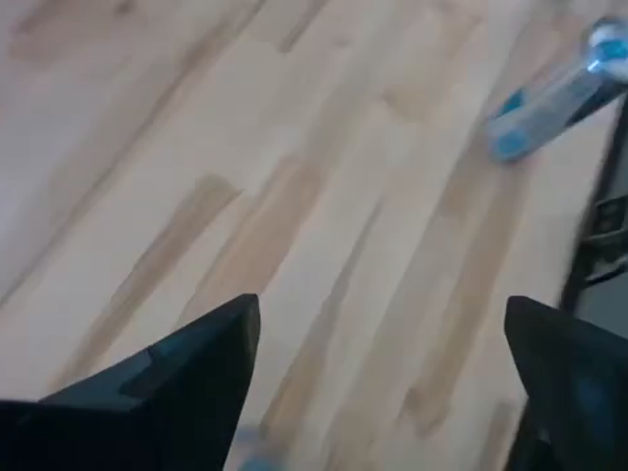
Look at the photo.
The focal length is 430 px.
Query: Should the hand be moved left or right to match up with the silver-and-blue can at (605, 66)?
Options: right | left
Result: right
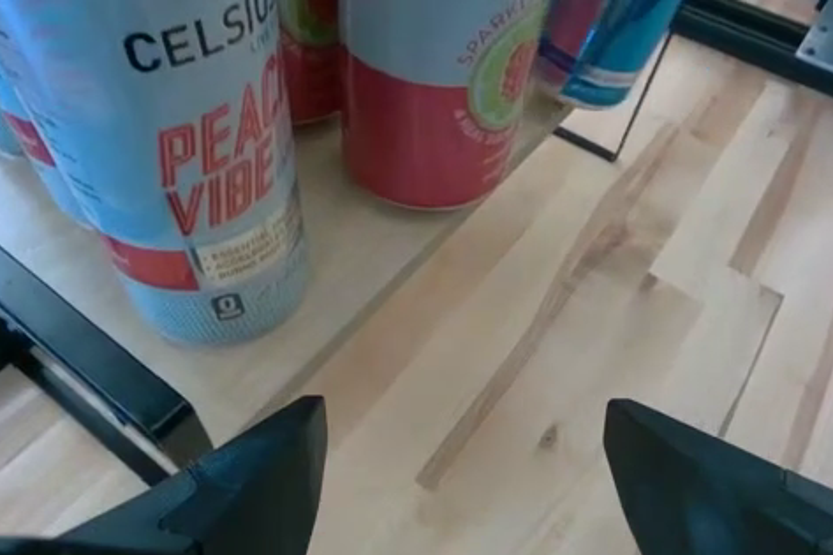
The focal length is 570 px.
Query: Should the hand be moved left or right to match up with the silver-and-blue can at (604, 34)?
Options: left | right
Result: right
